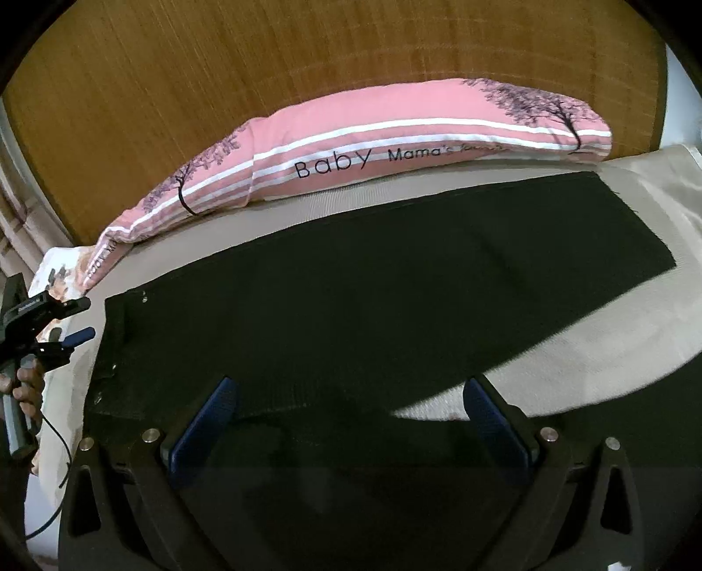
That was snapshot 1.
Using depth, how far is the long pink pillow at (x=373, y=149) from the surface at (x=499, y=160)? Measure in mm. 173
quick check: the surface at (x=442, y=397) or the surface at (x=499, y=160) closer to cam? surface at (x=442, y=397)
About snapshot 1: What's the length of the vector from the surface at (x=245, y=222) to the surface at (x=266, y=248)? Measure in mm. 91
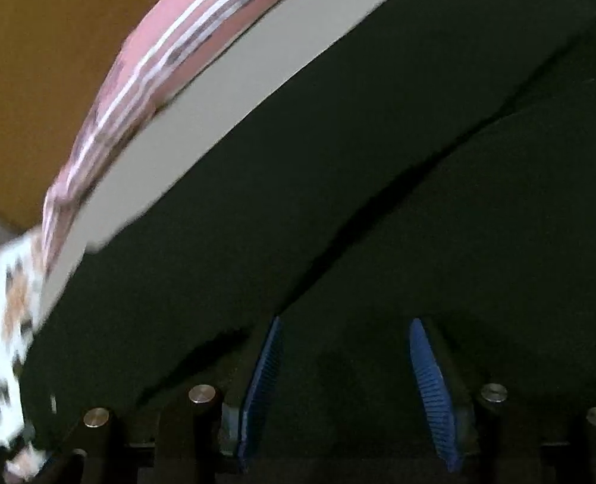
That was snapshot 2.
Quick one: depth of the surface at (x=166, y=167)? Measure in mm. 414
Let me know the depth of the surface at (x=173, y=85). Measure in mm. 449
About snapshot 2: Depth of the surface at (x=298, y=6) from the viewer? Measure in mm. 364
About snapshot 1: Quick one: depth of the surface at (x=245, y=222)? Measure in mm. 340
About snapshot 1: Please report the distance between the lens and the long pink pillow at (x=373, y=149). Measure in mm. 286
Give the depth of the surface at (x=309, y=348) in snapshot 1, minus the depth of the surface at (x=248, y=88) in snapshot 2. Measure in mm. -155
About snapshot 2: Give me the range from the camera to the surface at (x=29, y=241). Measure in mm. 774
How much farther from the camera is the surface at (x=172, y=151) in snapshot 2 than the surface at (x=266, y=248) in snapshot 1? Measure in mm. 138
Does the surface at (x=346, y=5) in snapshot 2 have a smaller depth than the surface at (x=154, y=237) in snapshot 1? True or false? true
